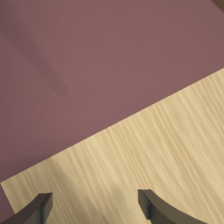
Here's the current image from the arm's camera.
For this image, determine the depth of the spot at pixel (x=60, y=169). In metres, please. 0.182m
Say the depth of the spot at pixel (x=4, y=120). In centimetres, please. 18.3cm
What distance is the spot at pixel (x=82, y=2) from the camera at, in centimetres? 18.9cm
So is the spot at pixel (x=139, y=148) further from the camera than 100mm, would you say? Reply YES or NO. YES
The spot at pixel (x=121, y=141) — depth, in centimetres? 18.5cm
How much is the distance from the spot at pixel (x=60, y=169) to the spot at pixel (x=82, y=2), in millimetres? 157mm
